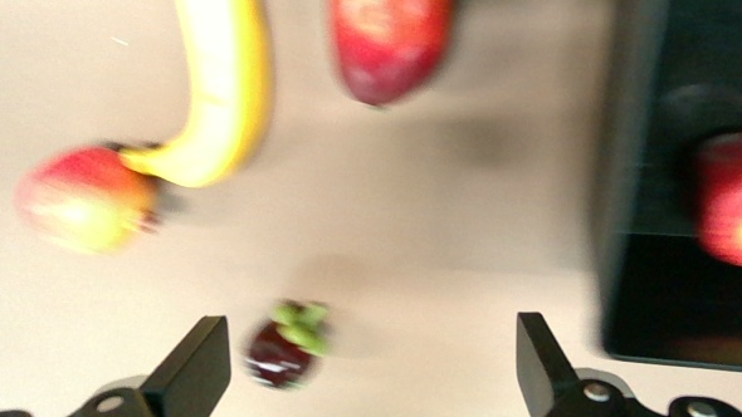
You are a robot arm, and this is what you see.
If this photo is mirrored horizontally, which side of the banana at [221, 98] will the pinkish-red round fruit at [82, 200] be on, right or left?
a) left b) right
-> b
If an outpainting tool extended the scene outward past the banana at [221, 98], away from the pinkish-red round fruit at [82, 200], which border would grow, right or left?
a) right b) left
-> a
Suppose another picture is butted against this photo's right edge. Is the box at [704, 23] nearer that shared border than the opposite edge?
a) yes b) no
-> a
